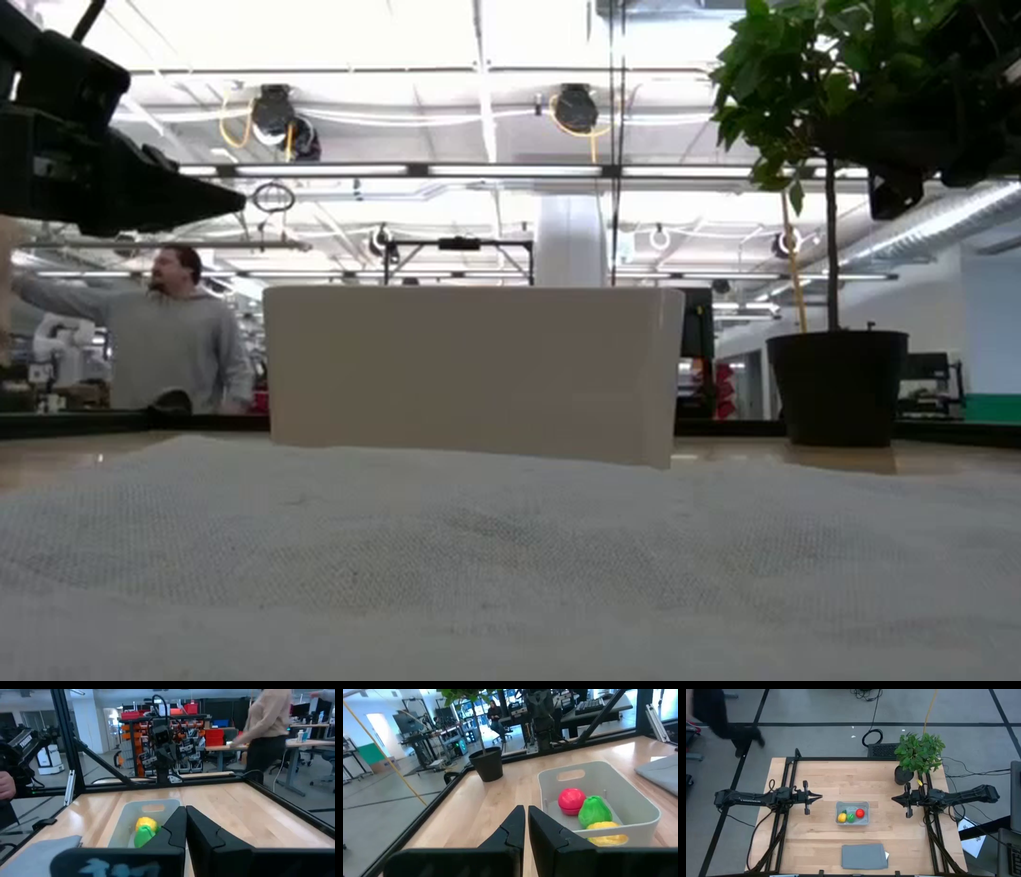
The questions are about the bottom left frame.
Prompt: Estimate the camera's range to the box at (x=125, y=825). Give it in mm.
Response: I'd say 394 mm.

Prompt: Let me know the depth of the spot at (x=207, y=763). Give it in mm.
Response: Approximately 2888 mm.

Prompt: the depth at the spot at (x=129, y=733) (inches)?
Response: I'd say 96.4 in.

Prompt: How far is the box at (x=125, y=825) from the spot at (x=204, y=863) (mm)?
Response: Around 352 mm.

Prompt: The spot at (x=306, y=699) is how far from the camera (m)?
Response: About 4.020 m.

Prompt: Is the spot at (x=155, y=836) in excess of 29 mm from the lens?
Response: yes

